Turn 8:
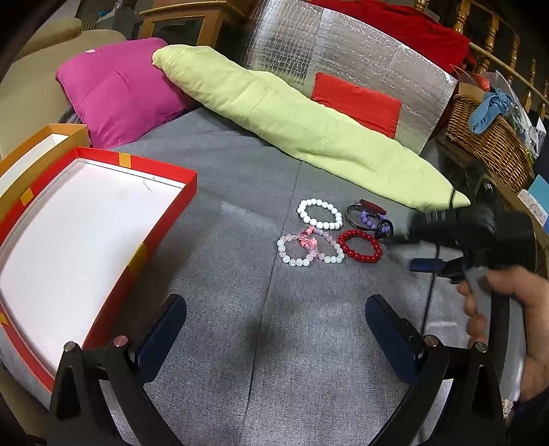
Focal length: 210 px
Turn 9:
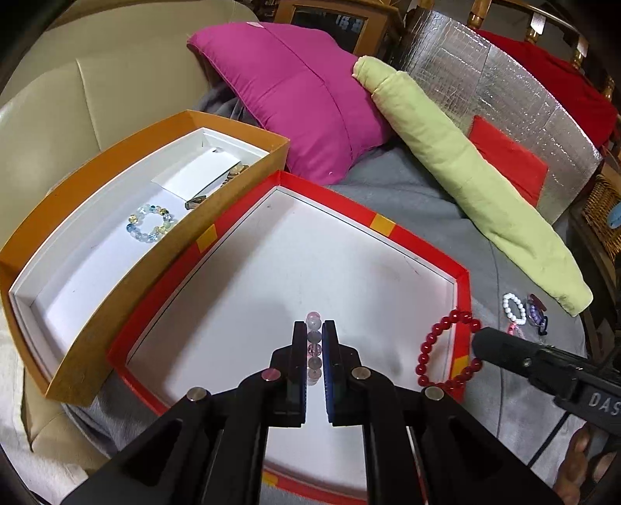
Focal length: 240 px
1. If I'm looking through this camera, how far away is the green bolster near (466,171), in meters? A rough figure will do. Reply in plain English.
Roughly 0.34 m.
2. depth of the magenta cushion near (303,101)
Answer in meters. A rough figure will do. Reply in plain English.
The camera is 0.28 m from the magenta cushion near (303,101).
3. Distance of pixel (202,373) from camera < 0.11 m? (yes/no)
No
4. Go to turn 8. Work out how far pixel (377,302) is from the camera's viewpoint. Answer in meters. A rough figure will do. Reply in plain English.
I'd say 0.09 m.
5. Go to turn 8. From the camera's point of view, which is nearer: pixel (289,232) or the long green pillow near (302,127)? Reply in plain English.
That would be pixel (289,232).
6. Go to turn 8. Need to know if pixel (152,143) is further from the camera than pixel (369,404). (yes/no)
Yes
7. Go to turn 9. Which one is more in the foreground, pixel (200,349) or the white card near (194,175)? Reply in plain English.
Should be pixel (200,349).
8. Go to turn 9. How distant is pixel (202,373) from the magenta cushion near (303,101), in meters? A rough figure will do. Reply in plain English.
Best guess: 0.35 m.
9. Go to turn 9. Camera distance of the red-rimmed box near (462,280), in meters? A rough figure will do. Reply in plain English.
That's 0.24 m.
